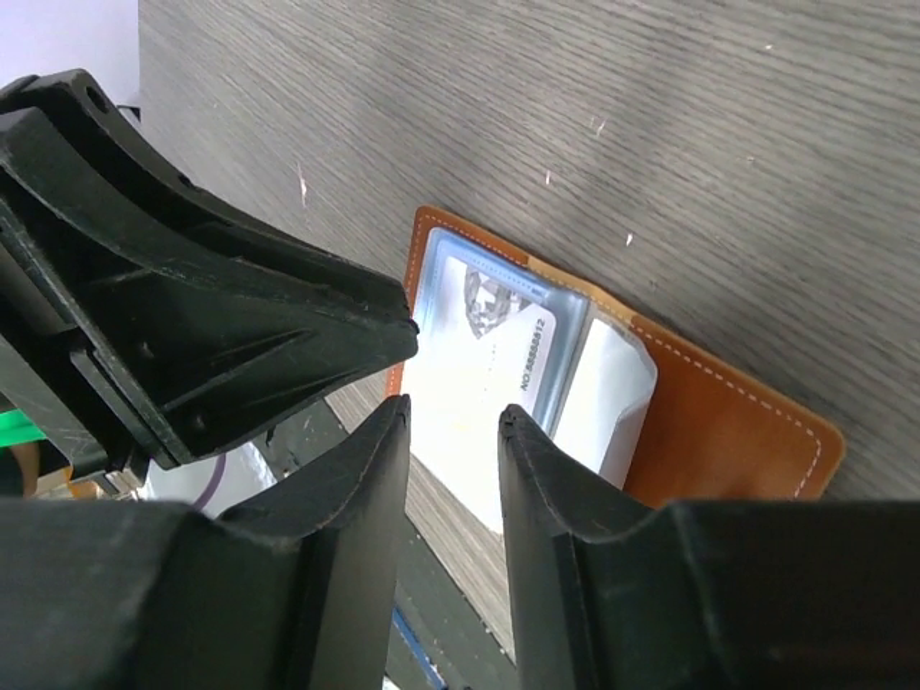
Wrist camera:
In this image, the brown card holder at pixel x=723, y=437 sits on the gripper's right.
